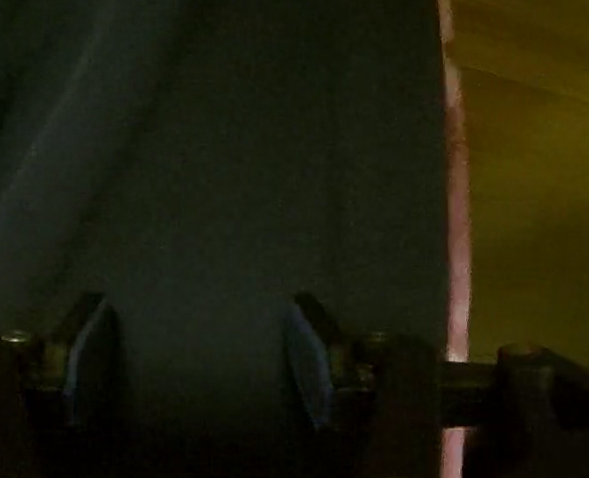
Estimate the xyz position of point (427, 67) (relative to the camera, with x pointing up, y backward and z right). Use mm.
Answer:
(53, -202, 43)

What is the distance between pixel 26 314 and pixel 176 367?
0.038 meters

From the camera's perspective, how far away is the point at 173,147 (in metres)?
0.169

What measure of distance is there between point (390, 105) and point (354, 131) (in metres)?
0.016

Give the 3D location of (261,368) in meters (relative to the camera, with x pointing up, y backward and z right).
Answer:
(-0.032, -0.162, -0.008)

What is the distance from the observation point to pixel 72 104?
0.161 meters

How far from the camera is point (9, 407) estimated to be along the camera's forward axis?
0.260 ft

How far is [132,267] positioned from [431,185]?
8.9 centimetres

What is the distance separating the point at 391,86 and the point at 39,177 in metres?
0.107

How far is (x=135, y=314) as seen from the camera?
0.512 ft

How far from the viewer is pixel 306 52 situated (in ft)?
0.624

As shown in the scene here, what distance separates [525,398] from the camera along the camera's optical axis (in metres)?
0.085

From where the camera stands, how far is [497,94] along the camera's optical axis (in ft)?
3.397

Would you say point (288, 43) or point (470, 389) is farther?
point (288, 43)

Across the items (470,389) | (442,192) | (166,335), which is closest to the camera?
(470,389)

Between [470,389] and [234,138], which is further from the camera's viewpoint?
[234,138]

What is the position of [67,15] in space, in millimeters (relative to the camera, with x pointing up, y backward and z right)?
(65, -175, -65)

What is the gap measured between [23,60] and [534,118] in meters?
1.018

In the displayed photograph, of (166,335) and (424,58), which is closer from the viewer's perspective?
(166,335)

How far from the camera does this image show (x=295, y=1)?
19.4cm

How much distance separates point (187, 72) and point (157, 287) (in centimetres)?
6.1

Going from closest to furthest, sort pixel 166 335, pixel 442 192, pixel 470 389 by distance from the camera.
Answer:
pixel 470 389 < pixel 166 335 < pixel 442 192

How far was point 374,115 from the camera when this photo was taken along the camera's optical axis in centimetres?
19.1
